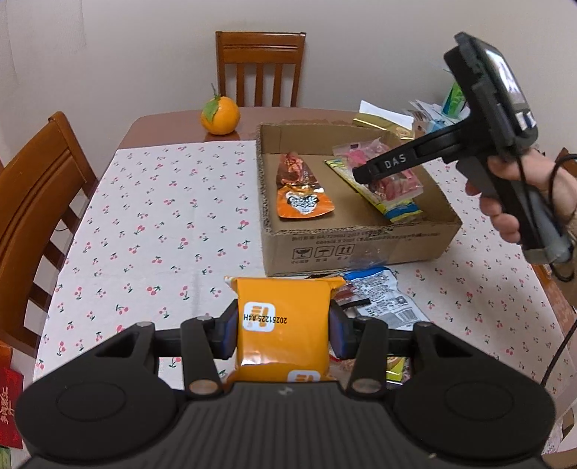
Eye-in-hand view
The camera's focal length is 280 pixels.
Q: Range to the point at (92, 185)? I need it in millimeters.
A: 448 millimeters
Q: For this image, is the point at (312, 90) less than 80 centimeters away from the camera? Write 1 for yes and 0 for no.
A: 0
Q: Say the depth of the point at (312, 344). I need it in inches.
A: 4.8 inches
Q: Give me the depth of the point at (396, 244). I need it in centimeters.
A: 31.0 centimeters
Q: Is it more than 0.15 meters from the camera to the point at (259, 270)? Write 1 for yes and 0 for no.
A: 1
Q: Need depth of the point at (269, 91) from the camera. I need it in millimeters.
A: 1164 millimeters
